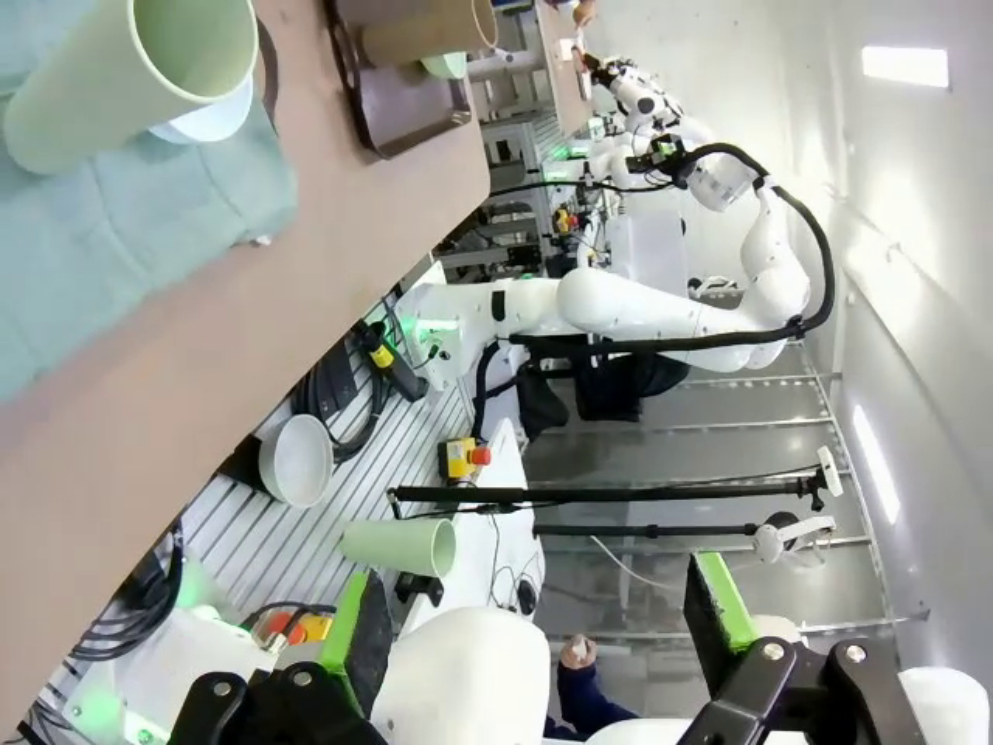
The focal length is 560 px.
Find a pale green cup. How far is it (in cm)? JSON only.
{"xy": [419, 547], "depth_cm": 77.6}
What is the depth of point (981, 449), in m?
2.108
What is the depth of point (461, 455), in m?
1.163
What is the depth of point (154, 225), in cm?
34.0
